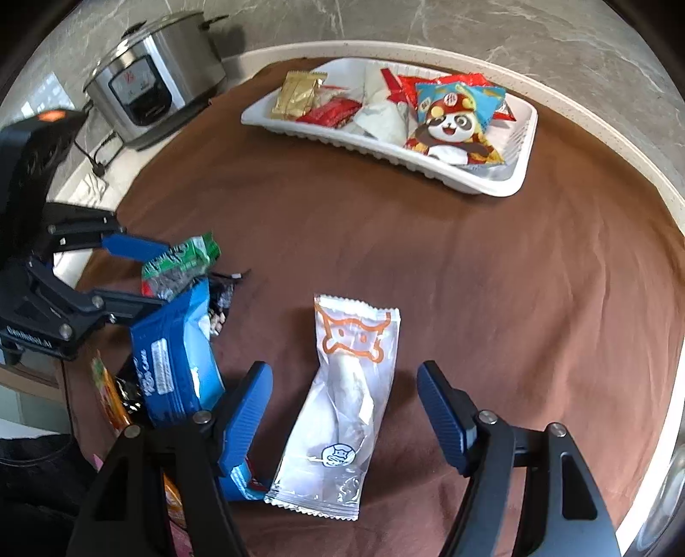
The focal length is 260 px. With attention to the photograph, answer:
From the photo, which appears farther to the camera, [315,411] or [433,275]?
[433,275]

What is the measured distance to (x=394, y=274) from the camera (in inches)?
5.81

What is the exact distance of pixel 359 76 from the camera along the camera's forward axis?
0.262 metres

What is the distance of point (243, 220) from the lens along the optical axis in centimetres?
18.1

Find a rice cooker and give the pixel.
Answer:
[154,82]

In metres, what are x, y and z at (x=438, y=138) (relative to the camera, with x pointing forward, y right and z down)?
(0.151, 0.066, -0.111)

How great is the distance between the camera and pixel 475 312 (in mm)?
131

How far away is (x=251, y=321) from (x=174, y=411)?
0.233ft

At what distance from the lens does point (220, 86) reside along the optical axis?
0.315 m

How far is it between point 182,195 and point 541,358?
320 mm

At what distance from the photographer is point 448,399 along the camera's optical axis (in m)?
0.082

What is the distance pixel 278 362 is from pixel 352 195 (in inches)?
4.85

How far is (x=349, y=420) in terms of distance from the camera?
102 millimetres

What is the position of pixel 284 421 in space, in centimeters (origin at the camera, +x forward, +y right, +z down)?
(12.1, -3.1, 6.5)

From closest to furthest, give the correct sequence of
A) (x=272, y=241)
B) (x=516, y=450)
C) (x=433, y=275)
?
1. (x=516, y=450)
2. (x=433, y=275)
3. (x=272, y=241)

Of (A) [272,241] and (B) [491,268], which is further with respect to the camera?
(A) [272,241]

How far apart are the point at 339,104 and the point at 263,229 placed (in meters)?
0.158

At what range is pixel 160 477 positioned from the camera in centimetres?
5.4
